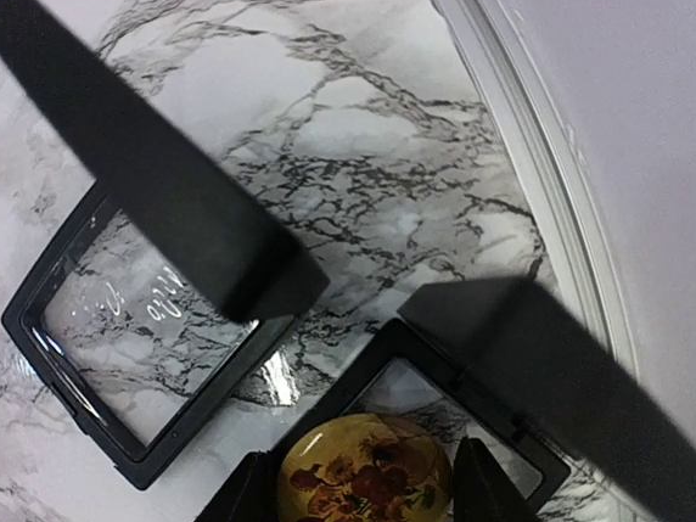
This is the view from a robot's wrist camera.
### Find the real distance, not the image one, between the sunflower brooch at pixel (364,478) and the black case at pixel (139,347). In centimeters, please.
7.0 centimetres

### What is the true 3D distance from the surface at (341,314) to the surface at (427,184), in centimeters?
4.3 centimetres

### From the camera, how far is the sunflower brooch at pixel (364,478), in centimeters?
9.0 centimetres

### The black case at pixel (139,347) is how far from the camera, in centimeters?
10.7 centimetres

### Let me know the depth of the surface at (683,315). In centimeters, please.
11.5 centimetres

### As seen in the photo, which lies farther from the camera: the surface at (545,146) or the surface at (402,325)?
The surface at (545,146)

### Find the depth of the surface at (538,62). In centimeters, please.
12.9 centimetres

